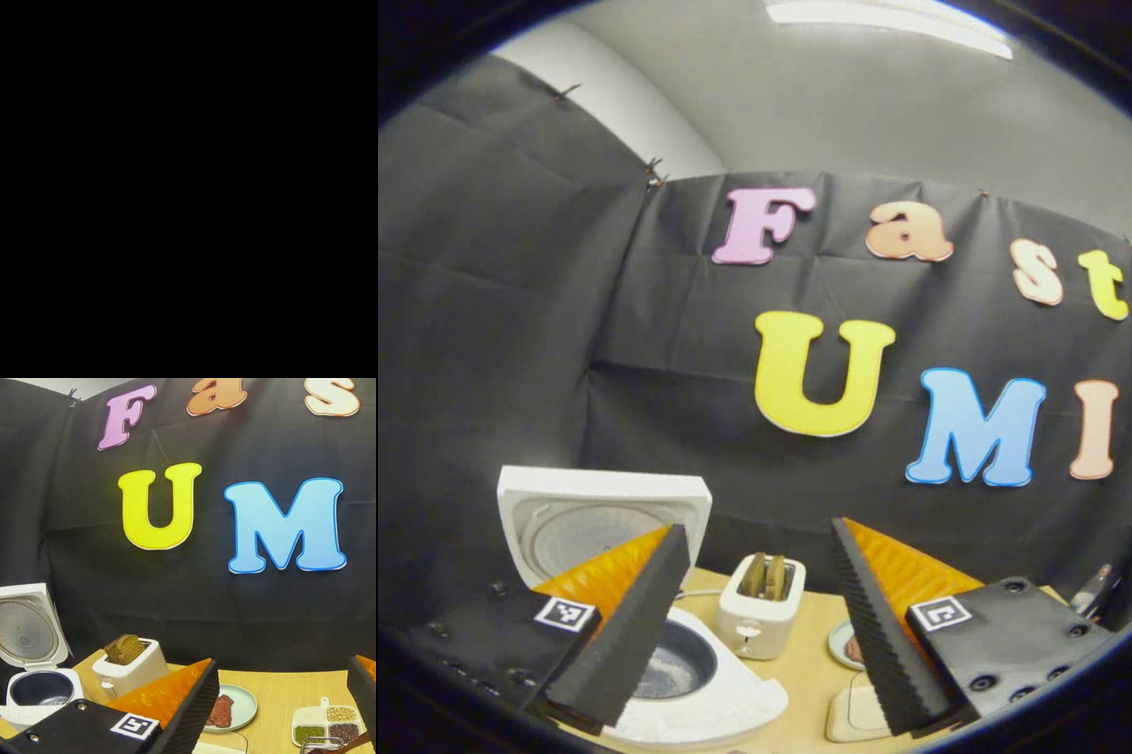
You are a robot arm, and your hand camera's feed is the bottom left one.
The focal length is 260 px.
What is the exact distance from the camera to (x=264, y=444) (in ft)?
2.120

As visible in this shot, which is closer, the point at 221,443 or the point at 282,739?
the point at 282,739

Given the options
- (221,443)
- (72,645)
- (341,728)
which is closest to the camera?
(341,728)

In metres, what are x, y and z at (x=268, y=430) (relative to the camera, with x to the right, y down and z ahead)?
(0.207, -0.461, 0.637)

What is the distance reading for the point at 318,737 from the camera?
1.174ft

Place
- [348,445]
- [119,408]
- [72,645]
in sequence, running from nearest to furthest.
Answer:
1. [348,445]
2. [119,408]
3. [72,645]

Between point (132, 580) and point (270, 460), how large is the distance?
0.605 metres

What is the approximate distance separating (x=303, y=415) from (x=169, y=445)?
0.438 metres

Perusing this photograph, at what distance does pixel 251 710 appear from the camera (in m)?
0.507

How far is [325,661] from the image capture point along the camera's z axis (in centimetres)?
62.6

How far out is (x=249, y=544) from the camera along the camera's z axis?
2.258 feet

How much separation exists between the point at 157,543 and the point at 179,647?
15.17 inches

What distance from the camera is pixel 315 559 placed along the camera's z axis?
61.4cm

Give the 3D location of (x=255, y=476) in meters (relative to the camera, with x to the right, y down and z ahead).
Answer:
(0.177, -0.289, 0.666)

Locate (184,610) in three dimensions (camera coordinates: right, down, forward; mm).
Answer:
(-16, 154, 792)

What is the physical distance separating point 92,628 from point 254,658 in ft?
2.131

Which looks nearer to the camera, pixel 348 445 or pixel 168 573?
pixel 348 445

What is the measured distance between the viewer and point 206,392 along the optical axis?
703 millimetres

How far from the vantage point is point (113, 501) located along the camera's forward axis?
85.5cm

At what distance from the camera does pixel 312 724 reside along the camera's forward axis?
406 mm

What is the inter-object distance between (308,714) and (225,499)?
67.5 cm

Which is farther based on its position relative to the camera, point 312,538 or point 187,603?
point 187,603

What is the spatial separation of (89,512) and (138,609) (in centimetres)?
43.7
